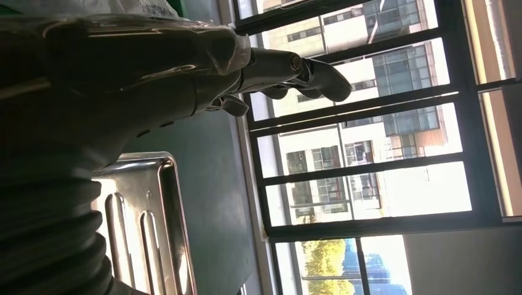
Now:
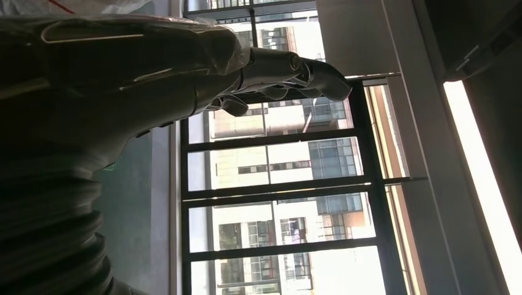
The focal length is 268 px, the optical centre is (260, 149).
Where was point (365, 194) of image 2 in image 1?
[450, 106]
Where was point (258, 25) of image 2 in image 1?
out of view
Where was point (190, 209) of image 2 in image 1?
[258, 139]
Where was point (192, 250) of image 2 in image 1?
[265, 175]
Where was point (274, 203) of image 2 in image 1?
[340, 125]
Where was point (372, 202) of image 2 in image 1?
[459, 113]
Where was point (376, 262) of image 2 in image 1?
[459, 179]
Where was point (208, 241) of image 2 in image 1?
[277, 167]
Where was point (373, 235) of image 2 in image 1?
[459, 149]
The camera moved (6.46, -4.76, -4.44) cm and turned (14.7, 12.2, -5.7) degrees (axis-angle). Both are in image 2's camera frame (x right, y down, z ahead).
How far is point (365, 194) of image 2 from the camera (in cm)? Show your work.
In image 1: (450, 106)
Lens distortion: small
Without the rotation = (450, 106) rotated by (-14.7, -12.2, 5.7) degrees = (374, 191)
Parallax in x = 374 − 365 = 9 px, too small to triangulate
Depth ≈ 247.4 cm
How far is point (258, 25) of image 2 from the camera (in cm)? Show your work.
In image 1: out of view, so can't triangulate
Depth ≈ 329.7 cm
